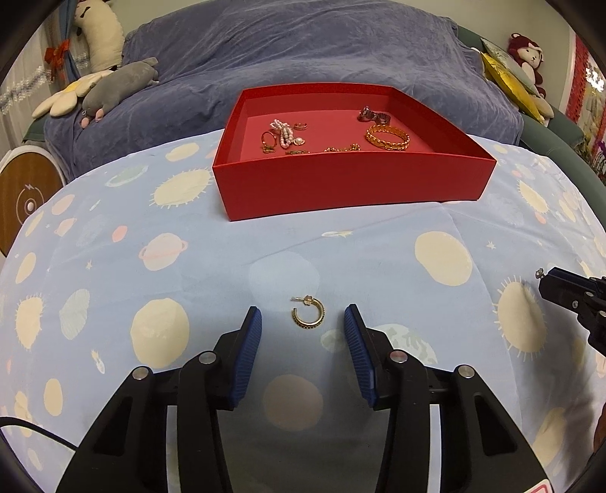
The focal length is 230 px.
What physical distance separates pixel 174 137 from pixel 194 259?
0.743 metres

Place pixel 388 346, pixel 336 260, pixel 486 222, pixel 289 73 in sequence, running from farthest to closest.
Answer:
1. pixel 289 73
2. pixel 486 222
3. pixel 336 260
4. pixel 388 346

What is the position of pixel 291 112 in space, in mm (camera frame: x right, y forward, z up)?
(-20, 316, 222)

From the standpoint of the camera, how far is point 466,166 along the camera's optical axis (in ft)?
0.505

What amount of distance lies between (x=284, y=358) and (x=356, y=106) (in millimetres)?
369

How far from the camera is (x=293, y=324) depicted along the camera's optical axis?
0.124 metres

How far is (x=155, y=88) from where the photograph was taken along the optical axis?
63.9cm

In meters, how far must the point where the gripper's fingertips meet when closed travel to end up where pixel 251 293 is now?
0.034

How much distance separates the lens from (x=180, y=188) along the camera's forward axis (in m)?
0.204

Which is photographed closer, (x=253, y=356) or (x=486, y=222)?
(x=253, y=356)

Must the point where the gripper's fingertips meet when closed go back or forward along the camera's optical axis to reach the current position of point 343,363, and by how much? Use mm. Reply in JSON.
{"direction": "back", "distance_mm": 20}

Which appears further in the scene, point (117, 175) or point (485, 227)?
point (117, 175)

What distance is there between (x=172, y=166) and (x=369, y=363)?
0.926ft

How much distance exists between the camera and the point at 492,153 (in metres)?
0.279

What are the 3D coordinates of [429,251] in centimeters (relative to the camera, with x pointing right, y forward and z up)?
(9.1, 15.3, 0.2)

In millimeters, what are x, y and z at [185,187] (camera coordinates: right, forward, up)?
(-118, 205, 67)

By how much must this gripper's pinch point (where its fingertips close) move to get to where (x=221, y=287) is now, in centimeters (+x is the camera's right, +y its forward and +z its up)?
(-5.1, 0.7, 1.5)

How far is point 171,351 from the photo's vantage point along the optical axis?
112 mm

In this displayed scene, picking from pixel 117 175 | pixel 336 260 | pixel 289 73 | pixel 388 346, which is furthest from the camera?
pixel 289 73

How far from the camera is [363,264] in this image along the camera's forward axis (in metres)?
0.148

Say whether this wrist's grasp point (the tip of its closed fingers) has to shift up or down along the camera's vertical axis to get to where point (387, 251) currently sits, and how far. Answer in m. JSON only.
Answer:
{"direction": "up", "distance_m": 0.037}

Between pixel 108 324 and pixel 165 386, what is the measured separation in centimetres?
10.5

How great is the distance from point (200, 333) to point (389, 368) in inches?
4.01

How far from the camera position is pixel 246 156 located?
0.233 m

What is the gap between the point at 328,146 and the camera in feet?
0.796

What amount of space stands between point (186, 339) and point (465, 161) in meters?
0.239
